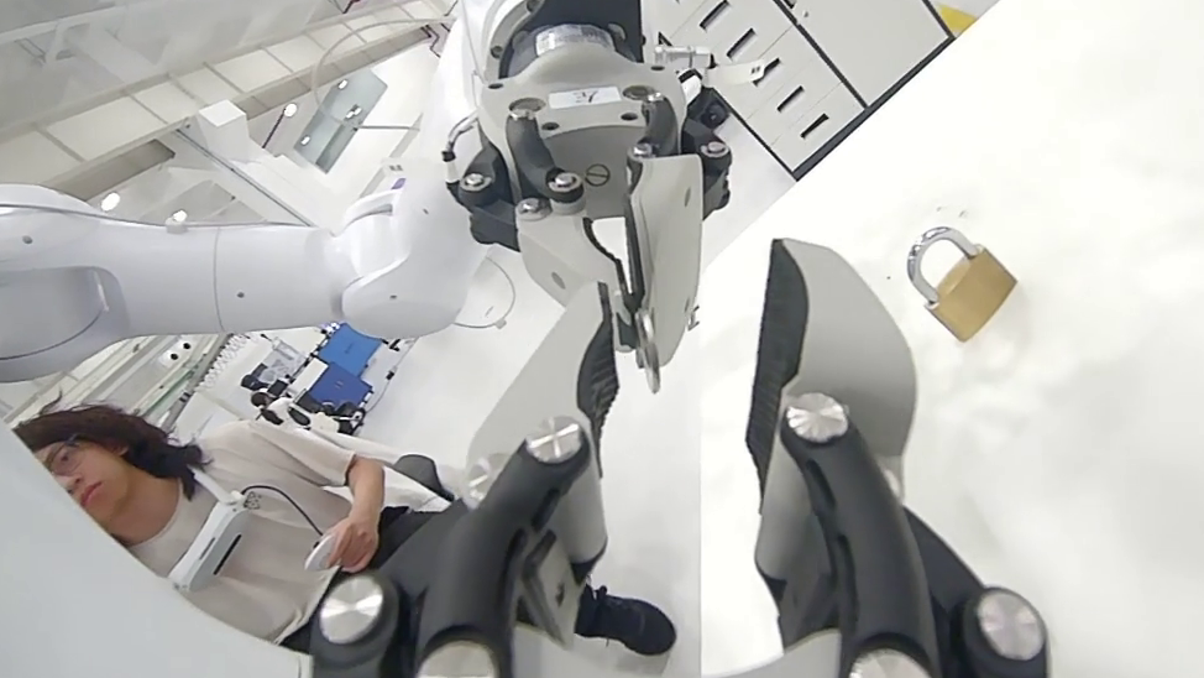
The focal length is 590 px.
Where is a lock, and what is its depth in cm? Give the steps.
Pixel: (962, 280)
Endpoints: (927, 306), (984, 249)
Size in the image = √((984 − 927)² + (306 − 249)²) = 81 px
Actual size ≈ 4.1 cm
Depth = focal length × actual size ÷ size in the image = 590 × 4.1 ÷ 81 = 29.9 cm
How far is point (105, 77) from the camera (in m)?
4.211
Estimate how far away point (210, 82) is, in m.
4.846
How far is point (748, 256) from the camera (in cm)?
63.7
